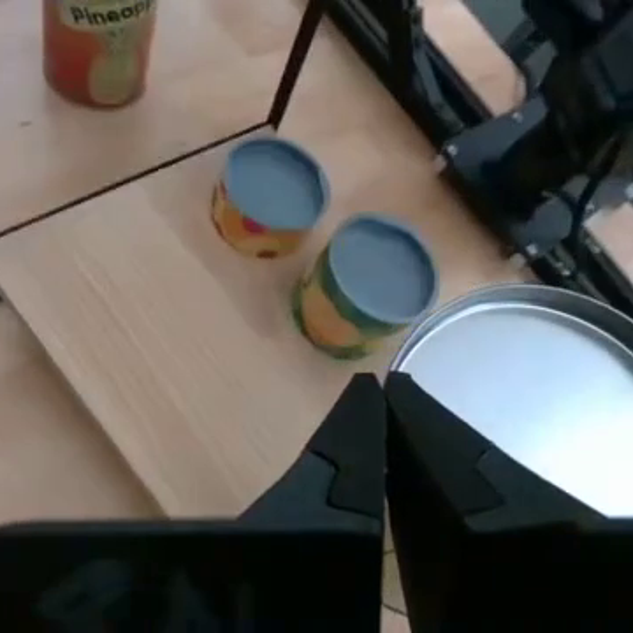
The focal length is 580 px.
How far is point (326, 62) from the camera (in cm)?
49.4
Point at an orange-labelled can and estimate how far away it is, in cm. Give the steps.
Position in the image: (99, 32)
Edges: (44, 53), (148, 53)
Apparent size = 148 - 44 = 104 px
Real size ≈ 6.3 cm
Distance = focal length × real size / apparent size = 580 × 6.3 / 104 = 35.1 cm
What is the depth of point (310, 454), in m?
0.074
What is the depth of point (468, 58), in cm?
57.6
